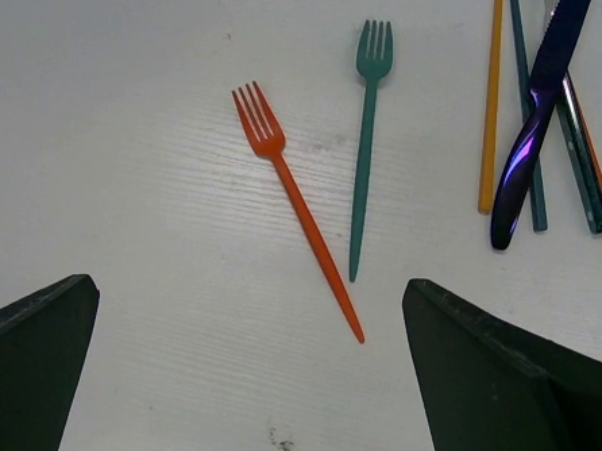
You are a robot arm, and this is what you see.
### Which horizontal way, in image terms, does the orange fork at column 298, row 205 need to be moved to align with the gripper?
Left

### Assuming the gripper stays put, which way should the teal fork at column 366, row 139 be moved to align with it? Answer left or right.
Left

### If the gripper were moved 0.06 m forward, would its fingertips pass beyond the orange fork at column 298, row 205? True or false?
False

